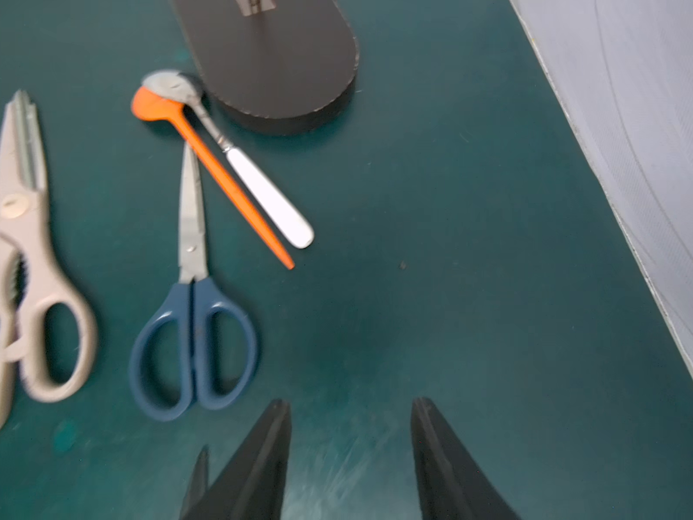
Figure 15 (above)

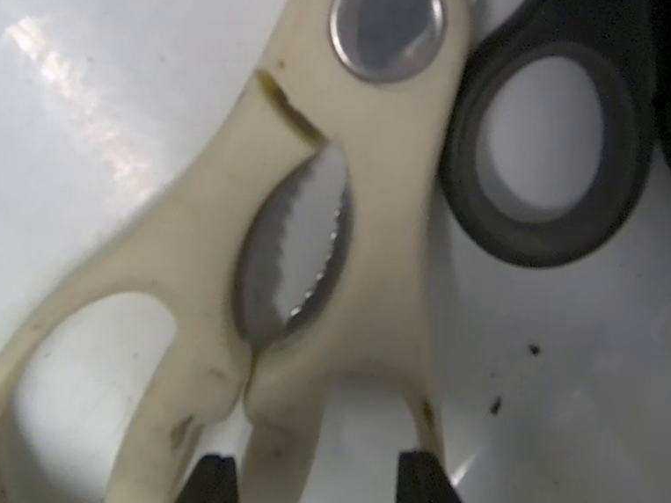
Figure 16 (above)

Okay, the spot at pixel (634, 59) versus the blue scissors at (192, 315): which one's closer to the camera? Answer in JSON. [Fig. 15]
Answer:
{"value": "blue scissors at (192, 315)"}
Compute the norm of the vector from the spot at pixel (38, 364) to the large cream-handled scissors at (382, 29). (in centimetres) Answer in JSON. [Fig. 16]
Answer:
{"value_cm": 7.7}
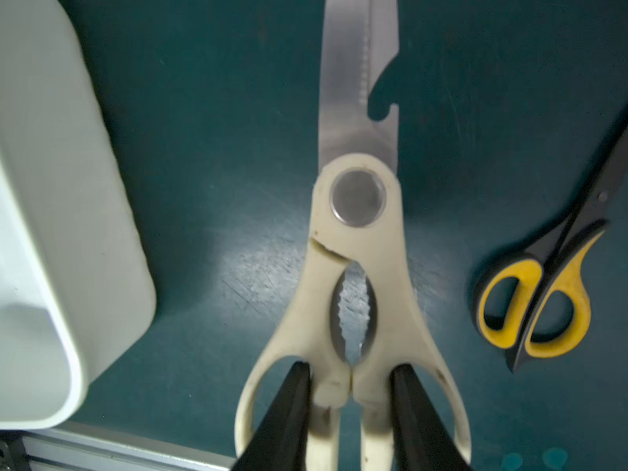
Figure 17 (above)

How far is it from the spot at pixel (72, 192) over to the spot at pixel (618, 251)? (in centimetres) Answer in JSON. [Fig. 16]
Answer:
{"value_cm": 9.7}
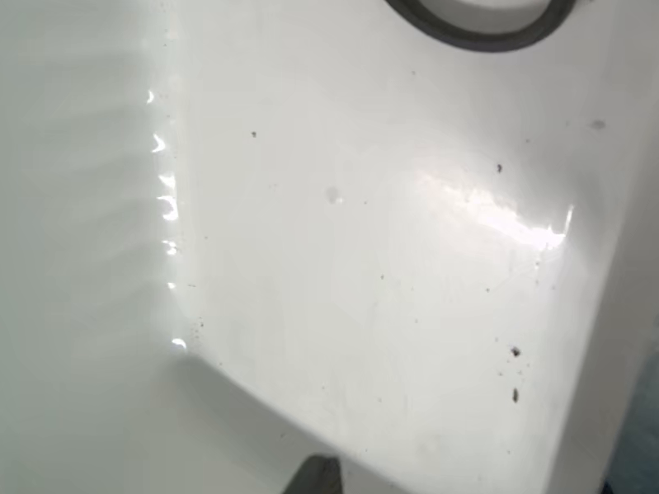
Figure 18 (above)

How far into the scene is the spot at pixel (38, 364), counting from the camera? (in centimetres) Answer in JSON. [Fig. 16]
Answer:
{"value_cm": 10.1}
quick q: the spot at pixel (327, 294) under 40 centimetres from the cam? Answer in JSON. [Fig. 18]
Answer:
{"value": true}
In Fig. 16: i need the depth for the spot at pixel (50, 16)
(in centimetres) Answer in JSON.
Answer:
{"value_cm": 8.7}
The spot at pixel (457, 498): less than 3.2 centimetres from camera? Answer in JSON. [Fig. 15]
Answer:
{"value": false}
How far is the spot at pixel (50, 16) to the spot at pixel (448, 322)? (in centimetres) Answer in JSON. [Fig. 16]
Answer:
{"value_cm": 8.3}
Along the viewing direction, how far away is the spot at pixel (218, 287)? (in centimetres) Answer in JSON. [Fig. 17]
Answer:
{"value_cm": 19.4}
